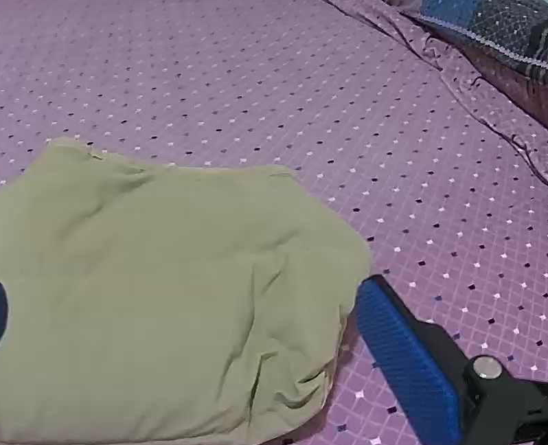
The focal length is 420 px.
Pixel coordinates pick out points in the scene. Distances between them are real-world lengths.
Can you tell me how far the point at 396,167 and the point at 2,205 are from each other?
51.7cm

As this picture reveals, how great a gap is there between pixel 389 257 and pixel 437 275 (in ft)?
0.207

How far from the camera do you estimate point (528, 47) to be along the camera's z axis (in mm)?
629

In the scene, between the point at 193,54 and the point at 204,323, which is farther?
the point at 193,54

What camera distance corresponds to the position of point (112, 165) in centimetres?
39.4

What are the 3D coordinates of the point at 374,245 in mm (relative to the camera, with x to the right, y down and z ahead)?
(122, 30, 502)

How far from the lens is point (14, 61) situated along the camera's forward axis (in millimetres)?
791

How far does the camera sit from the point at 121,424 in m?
0.255

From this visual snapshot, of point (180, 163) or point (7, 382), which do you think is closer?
point (7, 382)

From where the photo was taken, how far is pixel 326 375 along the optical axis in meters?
0.307

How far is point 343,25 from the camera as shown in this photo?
1.010 m

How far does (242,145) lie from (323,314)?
359 millimetres

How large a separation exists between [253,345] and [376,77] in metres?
0.663

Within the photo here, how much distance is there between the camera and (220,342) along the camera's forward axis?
11.81 inches

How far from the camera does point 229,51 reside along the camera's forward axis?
848 millimetres

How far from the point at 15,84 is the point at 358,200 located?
0.707 metres

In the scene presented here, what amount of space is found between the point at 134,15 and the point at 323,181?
2.622 ft

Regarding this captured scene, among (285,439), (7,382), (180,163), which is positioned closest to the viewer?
(7,382)

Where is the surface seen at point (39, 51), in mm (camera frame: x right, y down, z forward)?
(-551, -404, 835)

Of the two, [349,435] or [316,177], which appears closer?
[349,435]

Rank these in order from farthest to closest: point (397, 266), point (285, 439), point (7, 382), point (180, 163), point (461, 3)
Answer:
point (461, 3) > point (180, 163) > point (397, 266) > point (285, 439) > point (7, 382)

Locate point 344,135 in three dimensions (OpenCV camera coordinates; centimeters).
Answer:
(11.4, -13.3, 65.5)

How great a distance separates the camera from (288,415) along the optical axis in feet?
0.950
